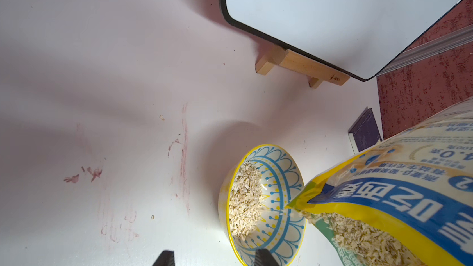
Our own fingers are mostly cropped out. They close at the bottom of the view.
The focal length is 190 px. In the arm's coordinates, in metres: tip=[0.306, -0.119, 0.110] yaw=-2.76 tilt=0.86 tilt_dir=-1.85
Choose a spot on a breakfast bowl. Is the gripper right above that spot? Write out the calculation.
Breakfast bowl: at (277, 234)
Spot straight below the gripper: (152, 225)
Gap right in the image: about 0.133 m
Gap up in the image: about -0.019 m
Image right, in the arm's axes = (cos(yaw), sin(yaw)) = (cos(-2.76), sin(-2.76)) = (-0.928, -0.372)
Image up, in the arm's axes = (-sin(yaw), cos(yaw)) = (0.372, -0.928)
Move = gap right * image right + gap up * image up = 0.133 * (-0.928, -0.372) + (-0.019) * (0.372, -0.928) = (-0.130, -0.032) m
Goal = tip + move = (0.306, -0.119) + (-0.130, -0.032) = (0.176, -0.151) m
Length of the move = sqrt((-0.130)^2 + (-0.032)^2) = 0.134 m
Lined up (within 0.02 m)? 0.134 >= 0.02, so no
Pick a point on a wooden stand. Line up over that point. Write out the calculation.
Wooden stand: at (281, 57)
Spot straight below the gripper: (152, 225)
Gap right in the image: about 0.136 m
Gap up in the image: about 0.184 m
Image right, in the arm's axes = (cos(yaw), sin(yaw)) = (cos(-2.76), sin(-2.76)) = (-0.928, -0.372)
Image up, in the arm's axes = (-sin(yaw), cos(yaw)) = (0.372, -0.928)
Move = gap right * image right + gap up * image up = 0.136 * (-0.928, -0.372) + 0.184 * (0.372, -0.928) = (-0.058, -0.221) m
Goal = tip + move = (0.306, -0.119) + (-0.058, -0.221) = (0.248, -0.340) m
Length of the move = sqrt((-0.058)^2 + (-0.221)^2) = 0.228 m
Already lined up (within 0.02 m)? 0.228 >= 0.02, so no
